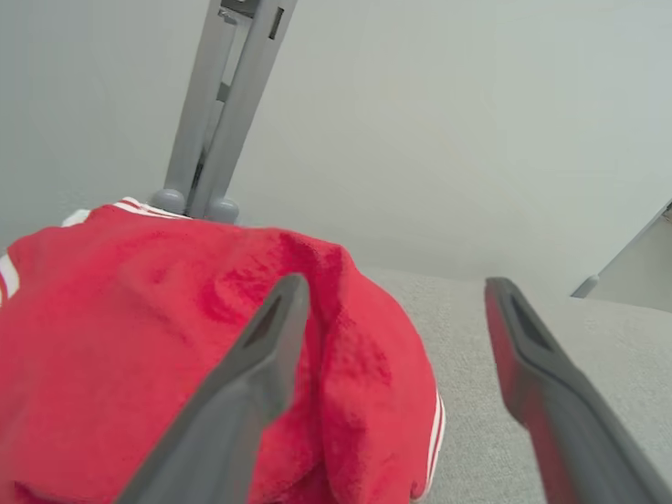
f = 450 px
Question: From this vantage point, how far off is the point at (334,163) (cm)? Just the number.
Answer: 63.8

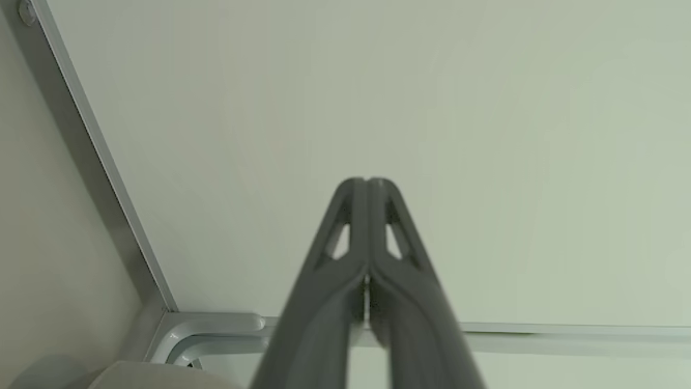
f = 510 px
Question: From this vantage point, how far off is the point at (49,183) (cm)? Just the number.
Answer: 69.5

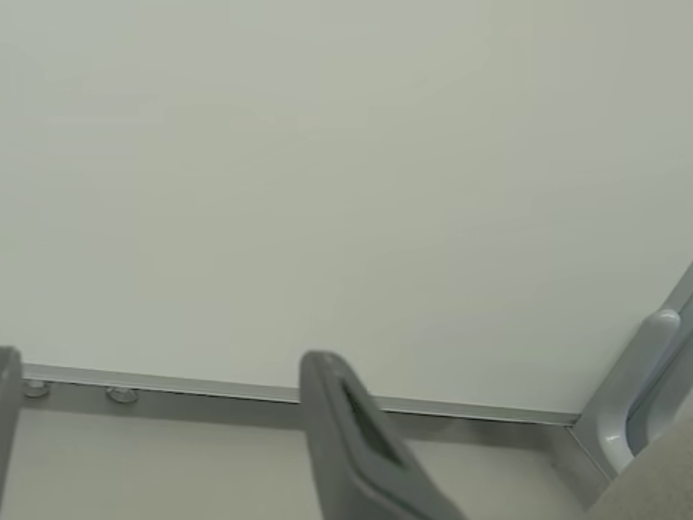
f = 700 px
Question: From this vantage point, how far off is the point at (577,359) (cm)? Just the number.
Answer: 86.6

